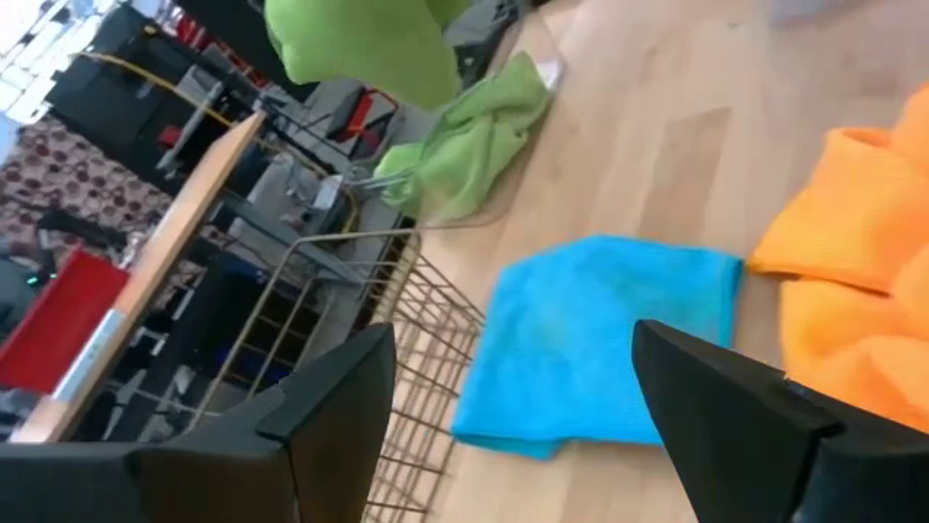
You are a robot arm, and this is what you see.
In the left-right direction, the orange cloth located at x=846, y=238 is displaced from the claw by 17.0 cm right.
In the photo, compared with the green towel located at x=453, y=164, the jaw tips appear lower.
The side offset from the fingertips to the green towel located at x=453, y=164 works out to 2.7 cm left.
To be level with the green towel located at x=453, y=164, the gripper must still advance 38.7 cm.
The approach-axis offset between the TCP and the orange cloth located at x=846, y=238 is 11.8 cm.
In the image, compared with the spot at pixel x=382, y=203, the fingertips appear lower.
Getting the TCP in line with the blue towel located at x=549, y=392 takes 4.0 cm right and 12.0 cm down.
